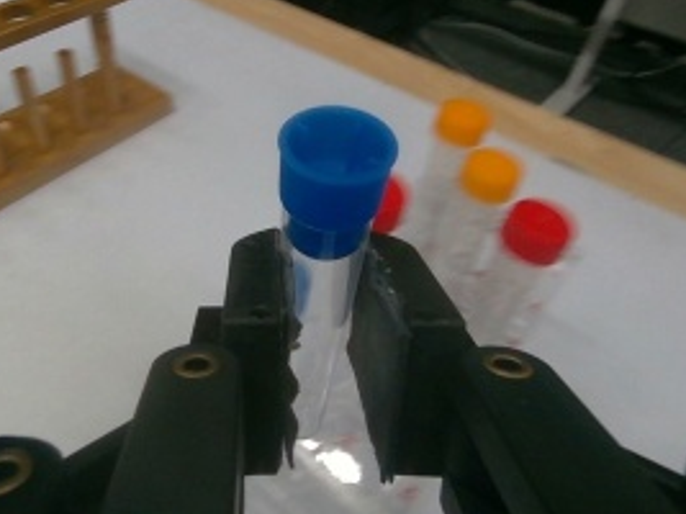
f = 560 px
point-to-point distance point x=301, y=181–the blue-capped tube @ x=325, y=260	1.7 centimeters.
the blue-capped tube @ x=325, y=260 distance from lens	7.9 centimeters.
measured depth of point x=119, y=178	34.9 centimeters.
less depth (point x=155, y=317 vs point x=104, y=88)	Point x=155, y=317.
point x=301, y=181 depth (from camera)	6.5 centimeters.
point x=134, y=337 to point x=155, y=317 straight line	1.6 centimeters.
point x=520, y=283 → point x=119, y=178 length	26.3 centimeters.
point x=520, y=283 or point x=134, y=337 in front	Point x=520, y=283.
